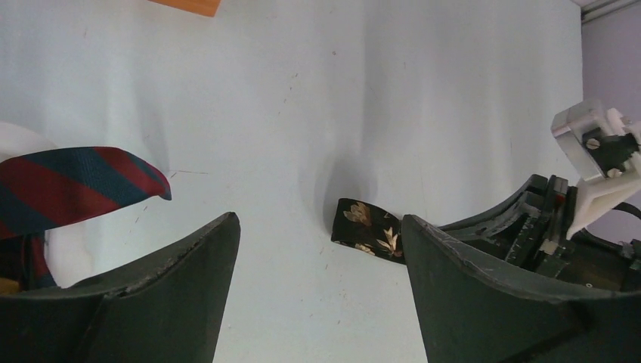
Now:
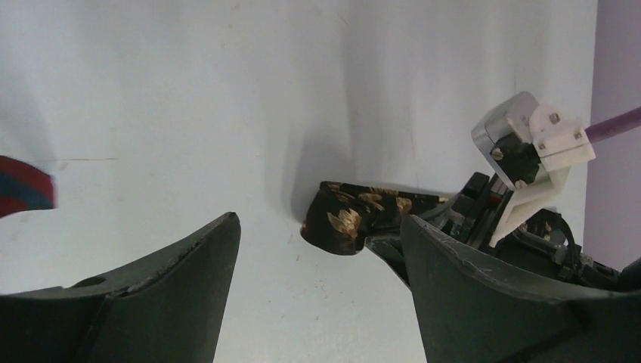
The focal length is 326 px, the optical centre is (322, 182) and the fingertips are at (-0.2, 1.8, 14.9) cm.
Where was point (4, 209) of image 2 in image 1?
[149, 190]
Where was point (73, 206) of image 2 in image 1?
[175, 203]
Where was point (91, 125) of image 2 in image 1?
[194, 149]
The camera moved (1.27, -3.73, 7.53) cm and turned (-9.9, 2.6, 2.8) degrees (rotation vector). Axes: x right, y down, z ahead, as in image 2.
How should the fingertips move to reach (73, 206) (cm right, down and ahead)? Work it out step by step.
Match in image 1: (175, 203)
Lens distortion: small
Without the rotation = (175, 203) rotated by (9.9, -2.6, -2.8) degrees = (156, 154)
Parallax in x = 156 - 73 = 83 px
Pixels from centre = 156 - 322 = -166 px
Depth = (focal length * move right - pixels from centre * move ahead) / parallax = (326 * 1.27 - (-166) * 7.53) / 83 = (414.02 - (-1249.98)) / 83 = 1664 / 83 = 20.0 cm
Right of the camera: about -15.5 cm
Down from the camera: about 1.5 cm
Offset = (right, down, depth) - fingertips = (-15.5, 1.5, 20.0) - (-0.2, 1.8, 14.9) = (-15.3, -0.3, 5.1) cm
Between the fingers? no
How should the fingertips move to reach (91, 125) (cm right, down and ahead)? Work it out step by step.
Match in image 1: (194, 149)
Lens distortion: small
Without the rotation = (194, 149) rotated by (9.9, -2.6, -2.8) degrees = (169, 96)
Parallax in x = 169 - 91 = 78 px
Pixels from centre = 169 - 322 = -153 px
Depth = (focal length * move right - pixels from centre * move ahead) / parallax = (326 * 1.27 - (-153) * 7.53) / 78 = (414.02 - (-1152.09)) / 78 = 1566.11 / 78 = 20.1 cm
Right of the camera: about -14.5 cm
Down from the camera: about -3.5 cm
Offset = (right, down, depth) - fingertips = (-14.5, -3.5, 20.1) - (-0.2, 1.8, 14.9) = (-14.3, -5.3, 5.2) cm
Between the fingers? no
